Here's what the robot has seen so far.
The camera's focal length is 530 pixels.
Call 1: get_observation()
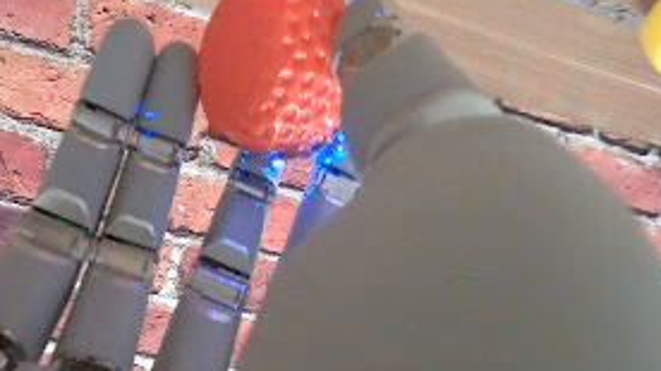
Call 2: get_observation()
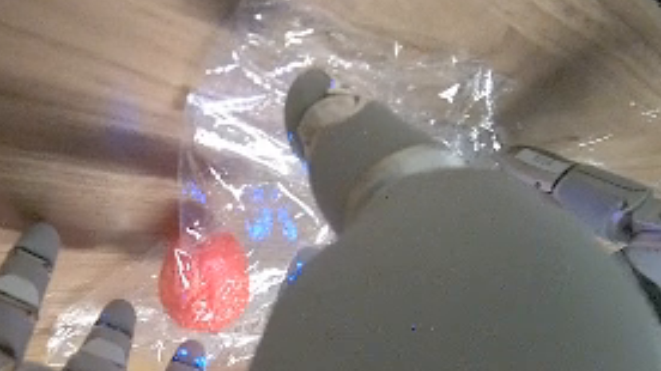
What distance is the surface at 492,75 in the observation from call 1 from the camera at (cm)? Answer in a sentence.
The surface at 492,75 in the observation from call 1 is at a depth of 59.6 cm.
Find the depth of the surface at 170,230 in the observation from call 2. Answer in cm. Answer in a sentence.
The distance from the camera to the surface at 170,230 in the observation from call 2 is 22.6 cm.
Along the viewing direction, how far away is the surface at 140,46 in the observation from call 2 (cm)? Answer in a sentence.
In camera coordinates, the surface at 140,46 in the observation from call 2 has a depth of 13.8 cm.
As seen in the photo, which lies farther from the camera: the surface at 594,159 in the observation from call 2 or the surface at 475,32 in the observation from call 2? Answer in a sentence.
As for the surface at 594,159 in the observation from call 2 and the surface at 475,32 in the observation from call 2, the farther away is the surface at 594,159 in the observation from call 2.
